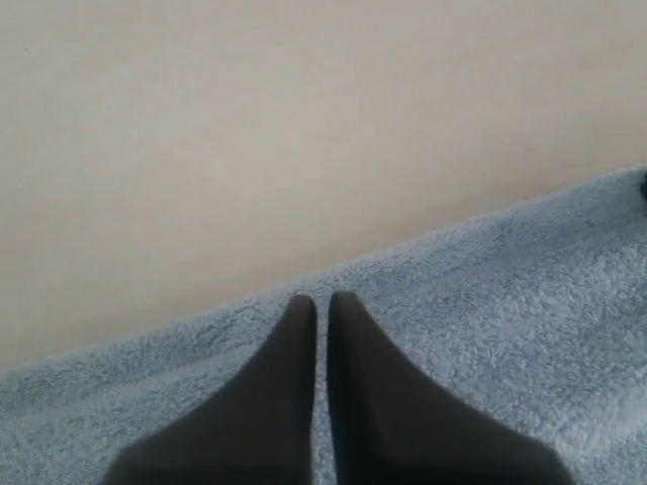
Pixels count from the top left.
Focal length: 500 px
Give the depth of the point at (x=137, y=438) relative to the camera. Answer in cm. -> 18.9
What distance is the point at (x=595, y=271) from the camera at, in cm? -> 20.4
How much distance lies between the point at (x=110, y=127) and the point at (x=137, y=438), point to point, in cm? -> 14.2
